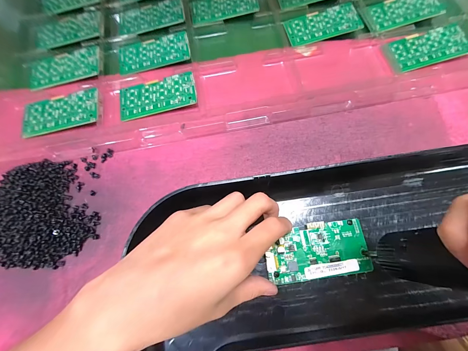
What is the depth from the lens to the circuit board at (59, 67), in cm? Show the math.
Opposite edges: (28, 77), (99, 59)
True size across the line of sight ≈ 9.5 cm
Apparent size = √((99 − 28)² + (77 − 59)²) = 73 px
Focal length ≈ 230 px
Distance from the camera = focal length × true size / apparent size = 230 × 9.5 / 73 = 29.9 cm
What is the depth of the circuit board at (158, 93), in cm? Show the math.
Opposite edges: (120, 106), (195, 86)
True size across the line of sight ≈ 9.4 cm
Apparent size = √((195 − 120)² + (106 − 86)²) = 78 px
Distance from the camera = focal length × true size / apparent size = 230 × 9.4 / 78 = 27.7 cm
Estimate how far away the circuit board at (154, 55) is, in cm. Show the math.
Opposite edges: (118, 62), (189, 44)
True size across the line of sight ≈ 9.6 cm
Apparent size = √((189 − 118)² + (62 − 44)²) = 73 px
Distance from the camera = focal length × true size / apparent size = 230 × 9.6 / 73 = 30.2 cm
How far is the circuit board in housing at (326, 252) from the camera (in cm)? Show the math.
Opposite edges: (265, 258), (366, 243)
True size across the line of sight ≈ 9.5 cm
Apparent size = √((366 − 265)² + (258 − 243)²) = 102 px
Distance from the camera = focal length × true size / apparent size = 230 × 9.5 / 102 = 21.4 cm
